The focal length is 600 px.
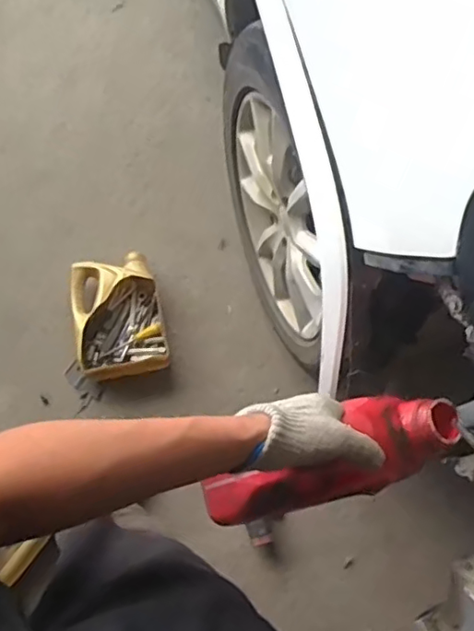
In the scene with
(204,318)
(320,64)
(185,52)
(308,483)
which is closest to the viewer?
(308,483)

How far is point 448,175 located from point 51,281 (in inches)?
45.39

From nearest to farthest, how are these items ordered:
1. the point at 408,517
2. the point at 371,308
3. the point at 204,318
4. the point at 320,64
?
the point at 320,64, the point at 371,308, the point at 408,517, the point at 204,318

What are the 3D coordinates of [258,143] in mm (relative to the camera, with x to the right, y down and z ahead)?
(43, -337, 1206)

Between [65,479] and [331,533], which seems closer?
[65,479]

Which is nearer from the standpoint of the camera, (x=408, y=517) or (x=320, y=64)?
(x=320, y=64)

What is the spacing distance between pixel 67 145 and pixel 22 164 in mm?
131

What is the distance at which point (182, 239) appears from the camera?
1592 mm

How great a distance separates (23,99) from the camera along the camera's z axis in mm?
1718

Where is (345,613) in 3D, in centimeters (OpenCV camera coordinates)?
(24.1, 66.4, 127.4)

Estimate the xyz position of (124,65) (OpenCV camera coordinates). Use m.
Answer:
(-0.311, -0.692, 1.741)

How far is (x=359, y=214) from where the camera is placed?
2.395ft

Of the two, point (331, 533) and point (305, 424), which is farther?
point (331, 533)

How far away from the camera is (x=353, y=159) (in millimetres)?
733

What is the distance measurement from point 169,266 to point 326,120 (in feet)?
2.87

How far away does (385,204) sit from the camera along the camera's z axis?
0.71 meters

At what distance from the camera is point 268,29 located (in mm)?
830

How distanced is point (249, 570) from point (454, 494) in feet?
1.60

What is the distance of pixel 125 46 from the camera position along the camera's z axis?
1.76m

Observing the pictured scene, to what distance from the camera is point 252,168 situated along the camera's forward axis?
4.303 feet

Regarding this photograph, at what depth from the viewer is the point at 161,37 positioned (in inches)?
69.60

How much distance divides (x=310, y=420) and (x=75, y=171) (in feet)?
4.42

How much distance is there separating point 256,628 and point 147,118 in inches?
59.26
